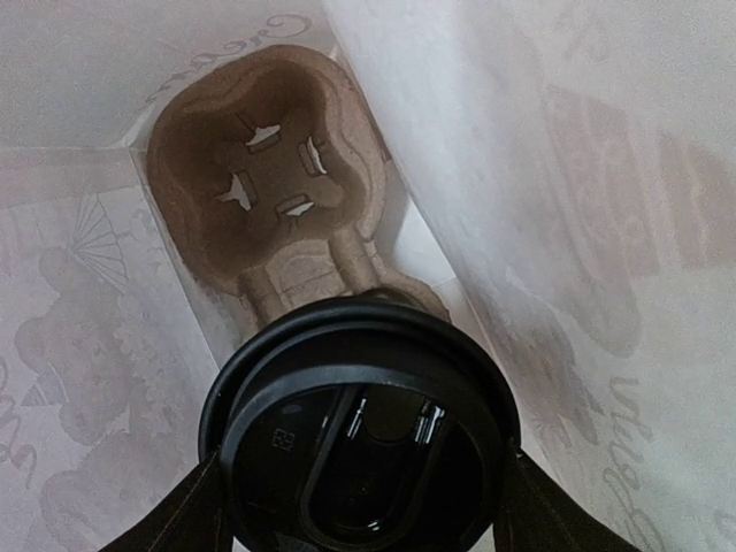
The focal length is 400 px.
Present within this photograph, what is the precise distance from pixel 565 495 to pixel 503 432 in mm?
30

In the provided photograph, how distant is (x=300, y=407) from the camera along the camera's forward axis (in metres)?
0.085

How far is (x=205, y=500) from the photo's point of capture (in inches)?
2.99

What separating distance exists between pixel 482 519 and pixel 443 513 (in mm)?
10

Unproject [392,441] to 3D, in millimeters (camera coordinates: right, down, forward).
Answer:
(8, 40, 89)

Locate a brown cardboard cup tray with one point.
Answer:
[259, 173]

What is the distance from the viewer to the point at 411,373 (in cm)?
7.9

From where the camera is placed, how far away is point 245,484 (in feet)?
0.274

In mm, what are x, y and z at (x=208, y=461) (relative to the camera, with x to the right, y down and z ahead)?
(-36, 45, 84)

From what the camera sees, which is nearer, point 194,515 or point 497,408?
point 194,515

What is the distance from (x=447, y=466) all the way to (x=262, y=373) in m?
0.050

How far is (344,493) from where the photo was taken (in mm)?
88

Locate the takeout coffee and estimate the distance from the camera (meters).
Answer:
[363,442], 0.088 meters

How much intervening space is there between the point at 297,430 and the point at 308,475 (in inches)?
0.48

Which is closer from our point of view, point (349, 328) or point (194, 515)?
point (194, 515)

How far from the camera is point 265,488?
84 mm

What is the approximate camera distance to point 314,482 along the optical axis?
0.085 meters

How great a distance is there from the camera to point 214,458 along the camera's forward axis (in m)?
0.086
